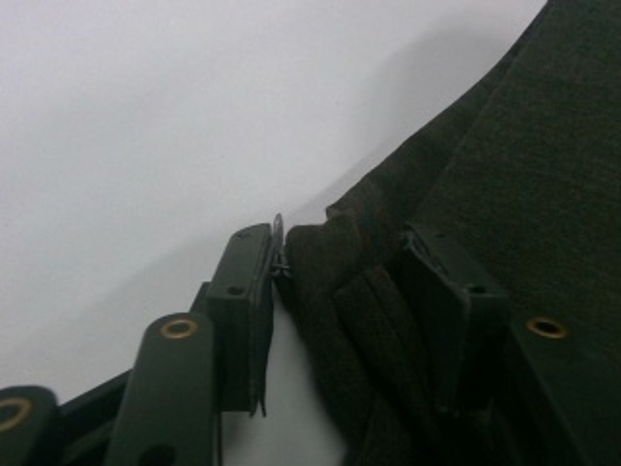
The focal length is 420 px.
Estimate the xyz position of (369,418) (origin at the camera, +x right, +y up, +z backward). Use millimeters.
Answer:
(12, -37, -84)

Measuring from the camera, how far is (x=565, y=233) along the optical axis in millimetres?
108

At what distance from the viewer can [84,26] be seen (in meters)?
0.15

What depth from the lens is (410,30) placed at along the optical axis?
182 millimetres

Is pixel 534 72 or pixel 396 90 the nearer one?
pixel 534 72

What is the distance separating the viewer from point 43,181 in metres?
0.12

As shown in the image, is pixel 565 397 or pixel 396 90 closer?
pixel 565 397

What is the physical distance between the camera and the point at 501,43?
0.19m

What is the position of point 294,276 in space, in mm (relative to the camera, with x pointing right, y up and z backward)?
(-4, -10, -96)

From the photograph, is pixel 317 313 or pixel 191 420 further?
pixel 317 313

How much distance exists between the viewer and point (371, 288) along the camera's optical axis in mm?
95

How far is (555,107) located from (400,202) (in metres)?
0.06

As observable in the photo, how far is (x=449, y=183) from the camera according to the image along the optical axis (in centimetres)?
12.1

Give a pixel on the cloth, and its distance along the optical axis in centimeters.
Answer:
(569, 146), 11.9 centimeters

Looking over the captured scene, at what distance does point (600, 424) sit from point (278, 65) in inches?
5.64

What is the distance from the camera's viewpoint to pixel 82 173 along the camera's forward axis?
11.9 centimetres

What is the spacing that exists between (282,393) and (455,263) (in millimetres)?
50

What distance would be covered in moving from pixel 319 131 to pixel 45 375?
0.10 metres
